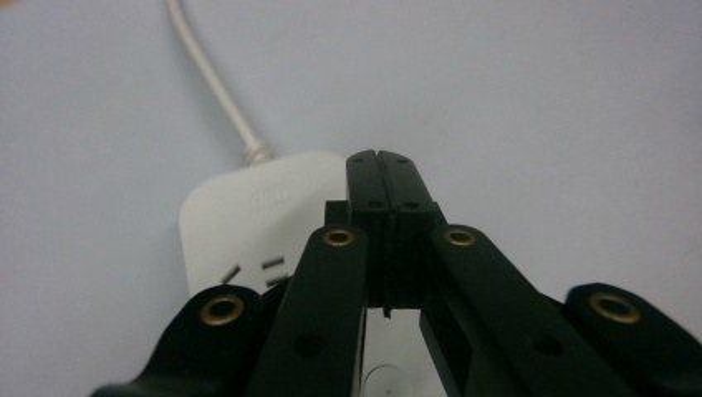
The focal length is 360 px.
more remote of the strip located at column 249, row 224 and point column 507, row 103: point column 507, row 103
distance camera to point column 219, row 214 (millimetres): 121
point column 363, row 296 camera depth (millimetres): 61
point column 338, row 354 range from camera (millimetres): 49
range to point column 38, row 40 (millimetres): 195
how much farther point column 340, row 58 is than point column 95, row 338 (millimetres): 53
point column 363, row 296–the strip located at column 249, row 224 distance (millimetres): 70
